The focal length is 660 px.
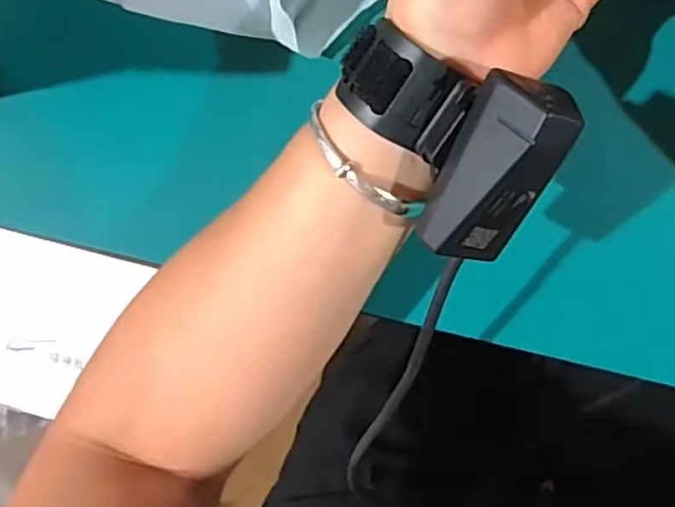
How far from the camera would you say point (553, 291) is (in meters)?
0.308

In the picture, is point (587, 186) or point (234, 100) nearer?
point (587, 186)

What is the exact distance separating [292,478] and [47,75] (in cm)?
33.9

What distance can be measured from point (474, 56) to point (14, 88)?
10.15 inches

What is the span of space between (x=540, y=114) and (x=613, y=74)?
128mm

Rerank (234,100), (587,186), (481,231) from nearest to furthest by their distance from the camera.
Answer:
1. (481,231)
2. (587,186)
3. (234,100)

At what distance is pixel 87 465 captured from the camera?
28.1 cm

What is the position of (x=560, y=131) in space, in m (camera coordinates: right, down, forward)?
(0.072, -0.039, 0.202)

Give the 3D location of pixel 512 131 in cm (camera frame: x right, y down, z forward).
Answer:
(5.7, -4.0, 20.5)

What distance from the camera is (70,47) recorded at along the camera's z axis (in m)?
0.355

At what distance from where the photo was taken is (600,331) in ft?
1.013

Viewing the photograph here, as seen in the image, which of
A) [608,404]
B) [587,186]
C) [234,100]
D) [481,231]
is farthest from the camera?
[608,404]

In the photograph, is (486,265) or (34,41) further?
(34,41)

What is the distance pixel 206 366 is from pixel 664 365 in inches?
8.15

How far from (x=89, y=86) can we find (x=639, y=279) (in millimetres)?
298

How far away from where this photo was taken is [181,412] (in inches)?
11.11

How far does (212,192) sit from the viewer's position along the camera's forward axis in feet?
1.149

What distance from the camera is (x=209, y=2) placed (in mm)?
302

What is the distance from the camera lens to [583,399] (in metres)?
0.433

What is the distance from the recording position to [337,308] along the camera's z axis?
280 mm

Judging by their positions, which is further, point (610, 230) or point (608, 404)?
point (608, 404)

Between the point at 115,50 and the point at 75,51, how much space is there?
0.023 meters

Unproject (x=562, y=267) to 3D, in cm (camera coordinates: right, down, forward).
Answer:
(10.7, 0.6, 30.6)
